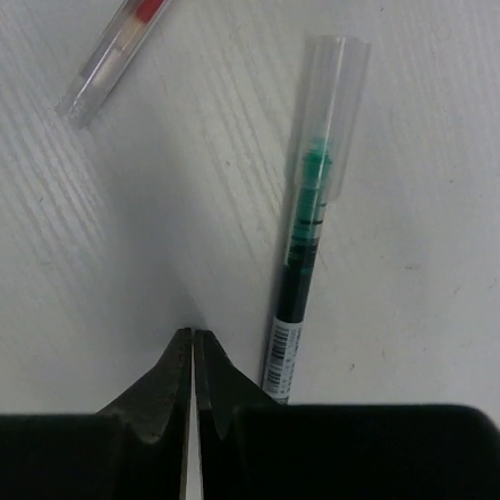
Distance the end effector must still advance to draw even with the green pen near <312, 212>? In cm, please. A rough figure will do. 2
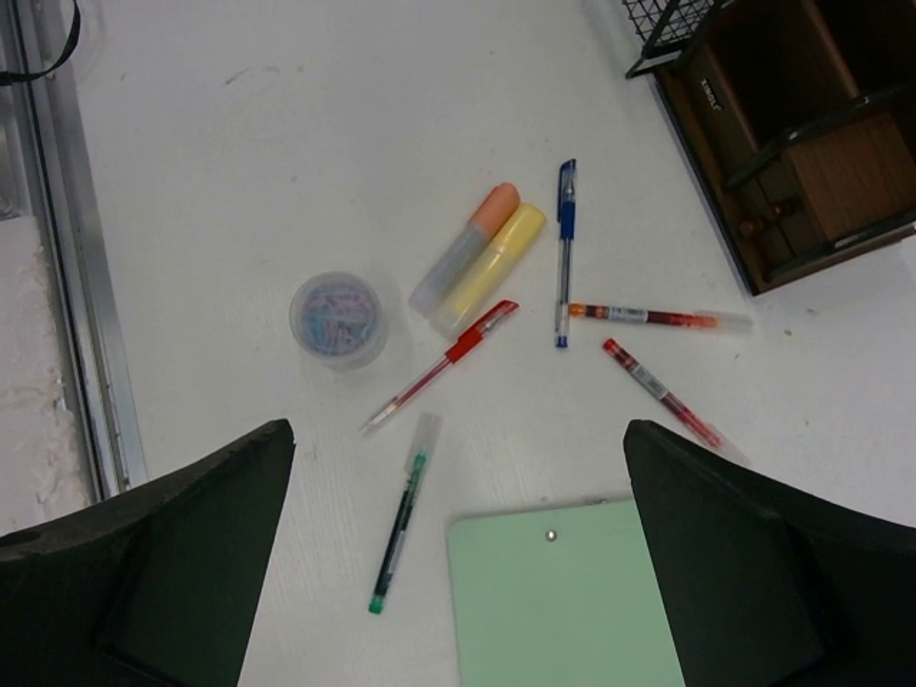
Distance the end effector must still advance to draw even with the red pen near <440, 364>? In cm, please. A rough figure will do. 18
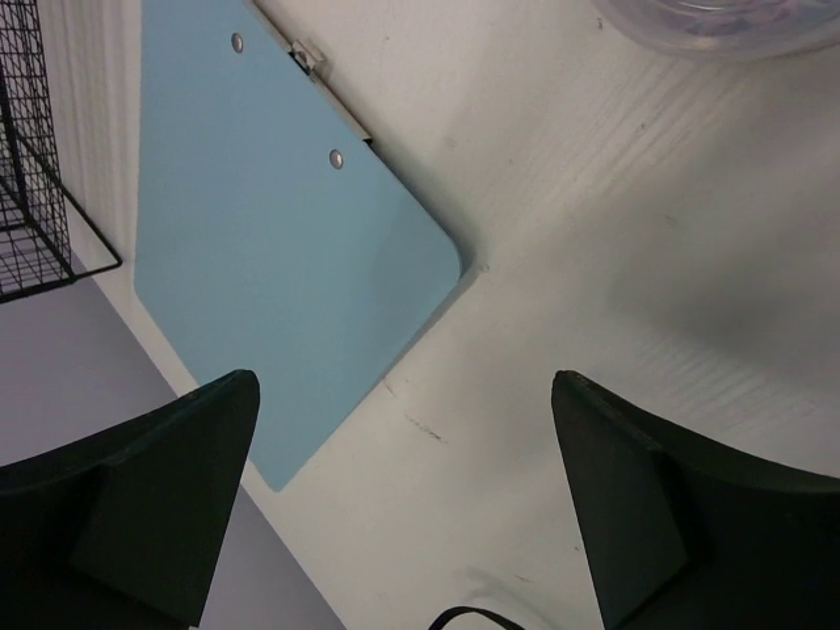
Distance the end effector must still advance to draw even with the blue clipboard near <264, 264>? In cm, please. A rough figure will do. 13
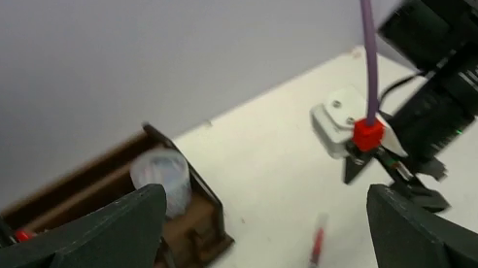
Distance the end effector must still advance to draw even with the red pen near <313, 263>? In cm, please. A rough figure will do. 11
